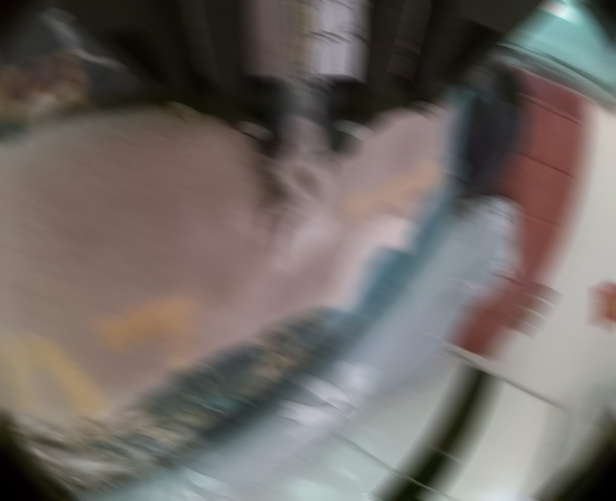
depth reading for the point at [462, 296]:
83.4 cm
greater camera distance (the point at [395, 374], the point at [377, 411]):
The point at [377, 411]
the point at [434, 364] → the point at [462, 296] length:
52.9 cm
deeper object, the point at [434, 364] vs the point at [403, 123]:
The point at [434, 364]
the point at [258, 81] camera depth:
6.6 cm
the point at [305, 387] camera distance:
26.8 cm
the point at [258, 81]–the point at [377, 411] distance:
167.8 cm
